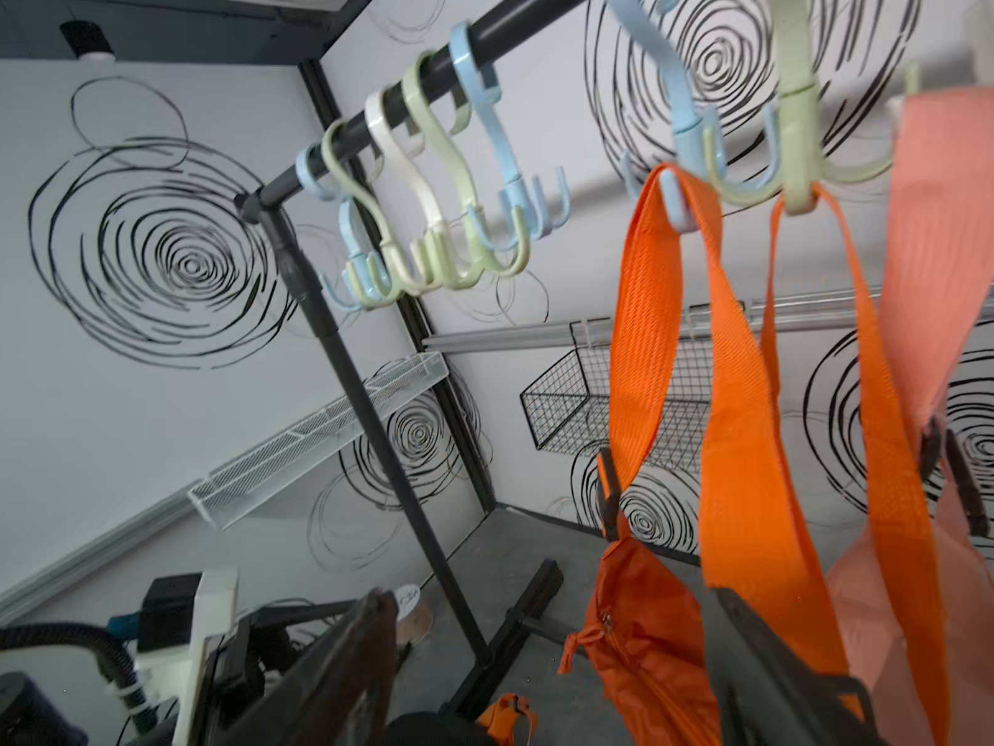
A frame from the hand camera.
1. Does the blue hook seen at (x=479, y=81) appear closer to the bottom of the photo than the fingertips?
no
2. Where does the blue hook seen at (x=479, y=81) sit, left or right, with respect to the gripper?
left
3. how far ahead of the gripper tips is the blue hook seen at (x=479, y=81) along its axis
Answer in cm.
19.8
